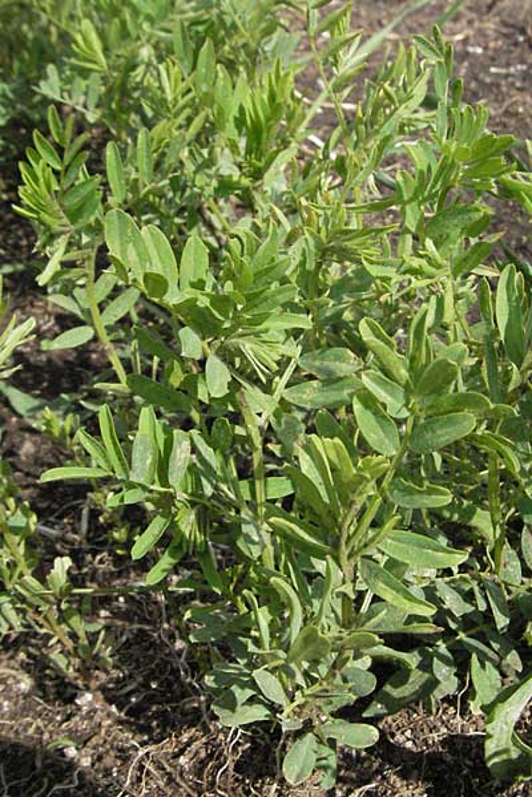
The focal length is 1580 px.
What is the distance between the camera and the green stalk seen at (x=257, y=473)?
Answer:
roughly 46.3 cm
how far away is the green stalk seen at (x=257, y=473) from the green leaflet seen at (x=510, y=315)
Answer:
roughly 8.7 cm
the depth at the green leaflet seen at (x=510, y=315)?
Answer:
roughly 45.7 cm
Judge whether the plant stem seen at (x=100, y=322) lies more than 30 cm away from the camera. Write 1 for yes and 0 for no.
Answer:
1
At what distance from the camera does point (x=514, y=427) appear?
Answer:
roughly 47.1 cm
